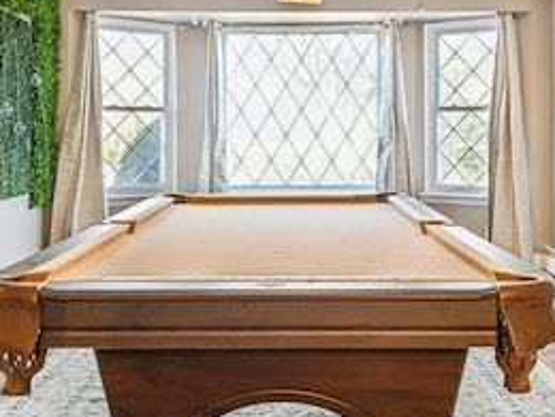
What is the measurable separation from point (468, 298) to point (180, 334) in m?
0.56

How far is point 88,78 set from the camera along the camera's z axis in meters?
6.06

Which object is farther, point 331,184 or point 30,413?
point 331,184

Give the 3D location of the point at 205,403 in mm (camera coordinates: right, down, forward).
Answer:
(-148, 402, 1810)

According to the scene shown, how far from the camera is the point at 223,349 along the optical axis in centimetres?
169

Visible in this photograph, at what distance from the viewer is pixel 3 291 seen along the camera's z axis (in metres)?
1.68

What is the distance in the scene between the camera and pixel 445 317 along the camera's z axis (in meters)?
1.65

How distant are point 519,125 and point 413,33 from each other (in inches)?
44.0

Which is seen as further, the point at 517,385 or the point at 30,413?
the point at 30,413

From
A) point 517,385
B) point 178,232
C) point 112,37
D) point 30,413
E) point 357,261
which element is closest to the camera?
point 517,385

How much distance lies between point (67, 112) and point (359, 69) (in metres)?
2.30

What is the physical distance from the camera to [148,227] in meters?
2.78

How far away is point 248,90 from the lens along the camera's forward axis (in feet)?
21.9

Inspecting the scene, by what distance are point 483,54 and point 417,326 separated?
5.11m

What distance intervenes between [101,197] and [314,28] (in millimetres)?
2115

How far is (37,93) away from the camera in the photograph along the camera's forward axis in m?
5.73

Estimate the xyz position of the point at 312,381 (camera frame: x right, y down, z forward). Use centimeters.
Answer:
(7, 36, 178)

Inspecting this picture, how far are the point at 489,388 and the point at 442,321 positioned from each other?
2018 millimetres

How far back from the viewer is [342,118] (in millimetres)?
6696

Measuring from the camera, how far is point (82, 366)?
389 centimetres

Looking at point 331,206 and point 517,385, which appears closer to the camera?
point 517,385

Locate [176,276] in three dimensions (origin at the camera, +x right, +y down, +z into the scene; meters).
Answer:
(-0.21, 0.14, 1.81)

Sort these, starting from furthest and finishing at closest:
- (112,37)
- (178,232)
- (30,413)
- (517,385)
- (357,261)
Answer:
1. (112,37)
2. (30,413)
3. (178,232)
4. (357,261)
5. (517,385)
